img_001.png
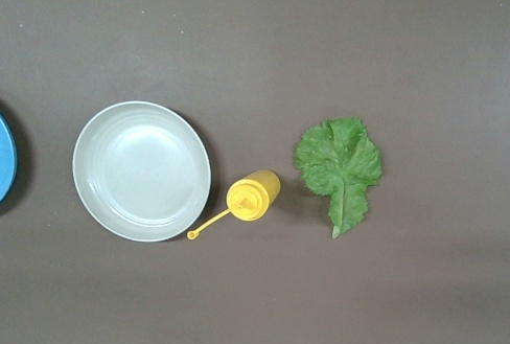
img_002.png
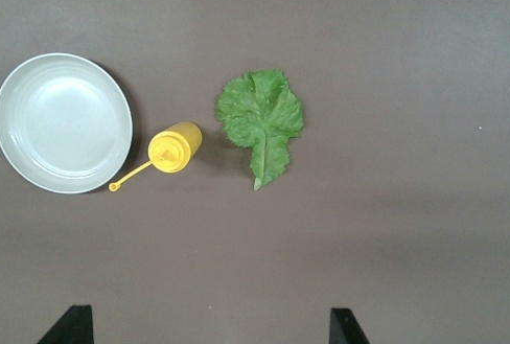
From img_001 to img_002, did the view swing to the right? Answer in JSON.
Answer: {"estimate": "yes"}
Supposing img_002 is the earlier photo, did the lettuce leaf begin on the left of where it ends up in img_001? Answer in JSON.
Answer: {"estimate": "yes"}
